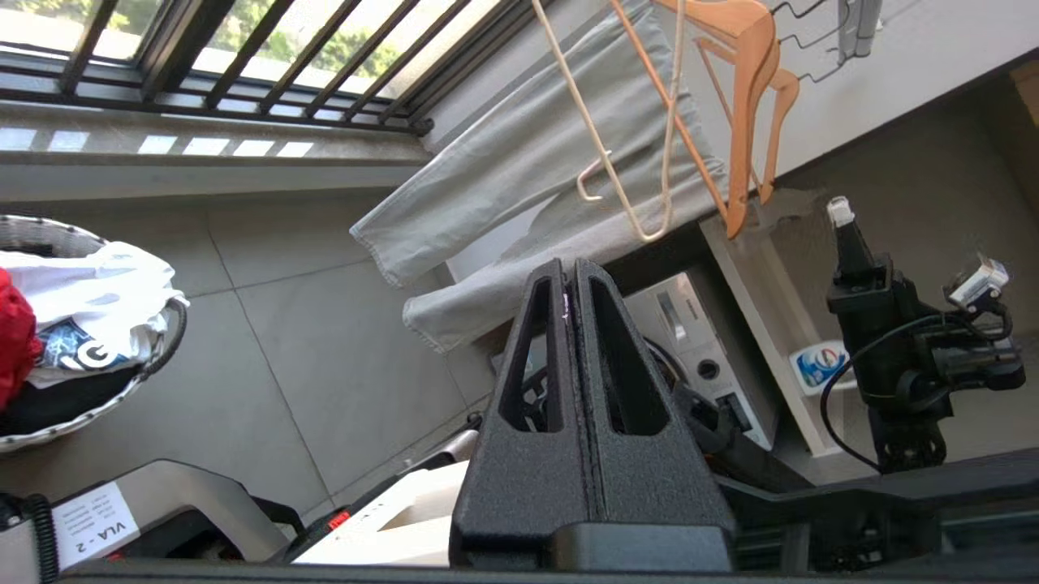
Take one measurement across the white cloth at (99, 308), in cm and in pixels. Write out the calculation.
True span ≈ 19.9 cm
Edges: (86, 256), (114, 370)
Span in the image = sqrt((114 - 86)^2 + (370 - 256)^2) = 117 px
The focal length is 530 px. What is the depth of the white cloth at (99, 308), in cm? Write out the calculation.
Distance = focal length * true span / span in the image = 530 * 19.9 / 117 = 90.1 cm
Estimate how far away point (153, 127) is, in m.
1.127
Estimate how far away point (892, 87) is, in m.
1.185
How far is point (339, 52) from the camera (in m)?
1.271
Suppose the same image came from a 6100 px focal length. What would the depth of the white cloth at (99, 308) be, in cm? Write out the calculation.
Distance = focal length * true span / span in the image = 6100 * 19.9 / 117 = 1037.5 cm
